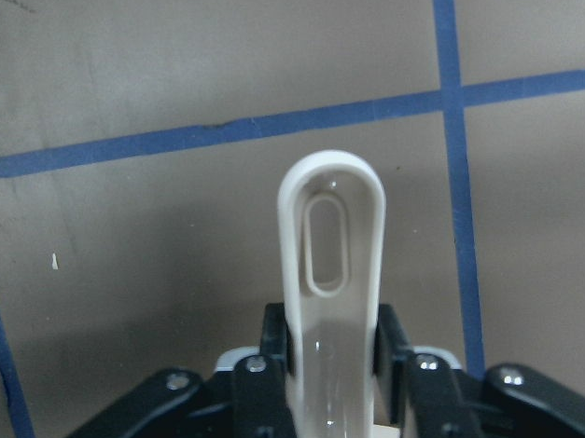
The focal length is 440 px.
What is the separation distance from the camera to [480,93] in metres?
0.202

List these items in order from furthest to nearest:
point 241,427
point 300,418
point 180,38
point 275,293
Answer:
point 275,293 > point 180,38 > point 300,418 > point 241,427

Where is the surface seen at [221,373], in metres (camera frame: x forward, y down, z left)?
(0.114, 0.040, 0.019)

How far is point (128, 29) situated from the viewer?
19.5 cm

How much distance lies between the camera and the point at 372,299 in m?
0.149

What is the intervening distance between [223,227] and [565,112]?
0.172 meters

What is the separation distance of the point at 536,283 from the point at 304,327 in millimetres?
131

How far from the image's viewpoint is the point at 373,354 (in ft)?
0.498

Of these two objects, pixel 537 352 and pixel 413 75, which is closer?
pixel 413 75

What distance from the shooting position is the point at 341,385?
16.9 centimetres

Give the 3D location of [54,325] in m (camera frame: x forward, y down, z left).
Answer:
(0.218, 0.053, 0.118)

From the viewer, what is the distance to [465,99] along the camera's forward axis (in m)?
0.202

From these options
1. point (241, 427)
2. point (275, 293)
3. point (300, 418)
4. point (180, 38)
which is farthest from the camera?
point (275, 293)

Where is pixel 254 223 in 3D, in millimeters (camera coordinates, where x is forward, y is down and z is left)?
(210, 2, 18)

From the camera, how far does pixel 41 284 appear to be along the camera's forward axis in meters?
0.214

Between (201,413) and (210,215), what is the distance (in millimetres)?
120

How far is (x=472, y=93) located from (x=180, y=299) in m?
0.171

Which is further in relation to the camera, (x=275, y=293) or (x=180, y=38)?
(x=275, y=293)

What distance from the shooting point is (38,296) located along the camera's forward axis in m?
0.215

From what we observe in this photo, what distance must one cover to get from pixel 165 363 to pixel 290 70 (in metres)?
0.157

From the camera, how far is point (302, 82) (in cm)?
20.0

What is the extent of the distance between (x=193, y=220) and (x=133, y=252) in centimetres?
3.3

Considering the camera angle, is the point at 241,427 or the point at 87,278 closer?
the point at 241,427
